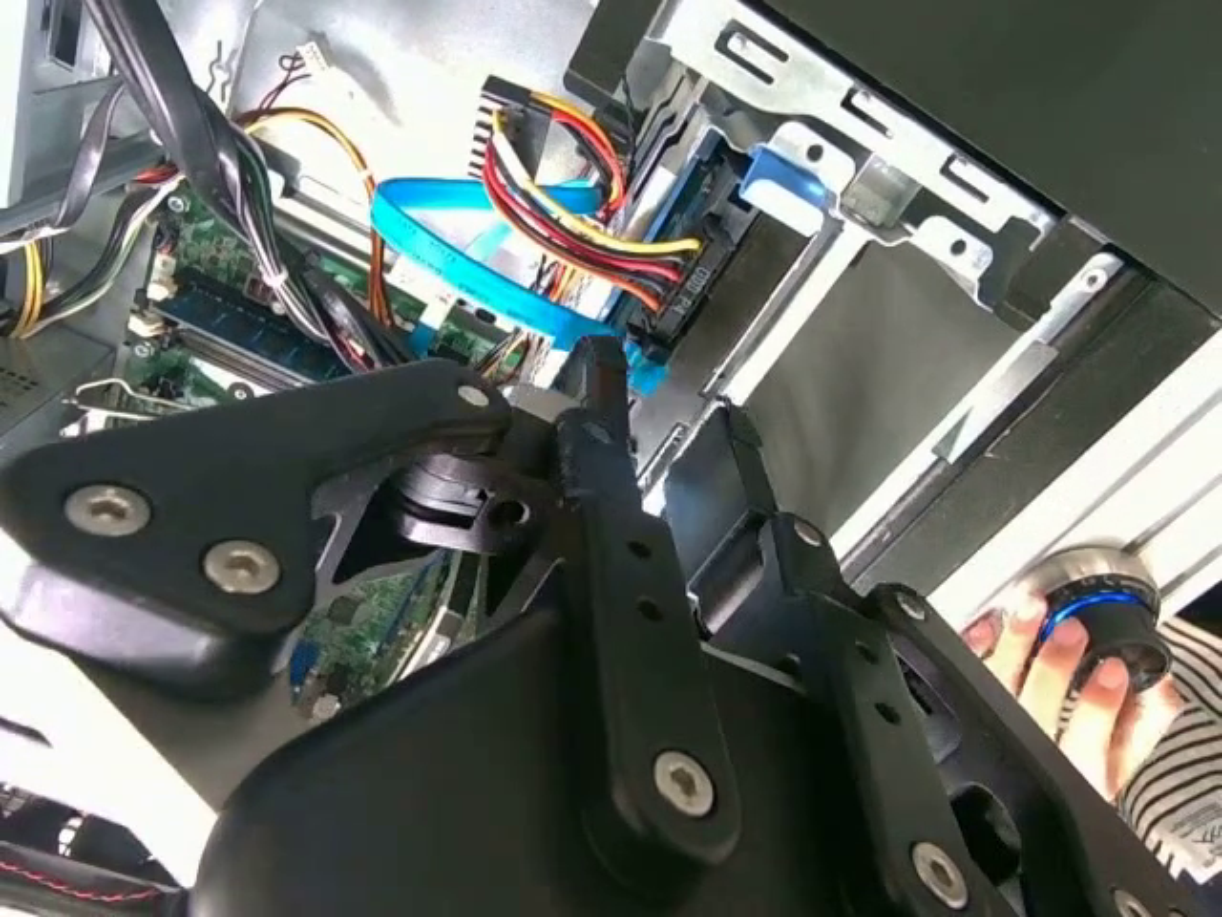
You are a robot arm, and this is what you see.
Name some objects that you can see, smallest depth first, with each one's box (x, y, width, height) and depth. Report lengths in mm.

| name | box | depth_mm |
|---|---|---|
| multicolored wire bundle | [481, 92, 220, 221] | 159 |
| black cable bundle | [86, 0, 319, 373] | 214 |
| black cable bundle | [2, 84, 124, 174] | 220 |
| multicolored wire bundle | [475, 329, 71, 57] | 272 |
| multicolored wire bundle | [11, 243, 35, 93] | 292 |
| multicolored wire bundle | [15, 176, 168, 162] | 294 |
| green circuit board | [164, 189, 336, 172] | 303 |
| green circuit board | [124, 344, 109, 63] | 335 |
| green circuit board | [302, 552, 152, 155] | 424 |

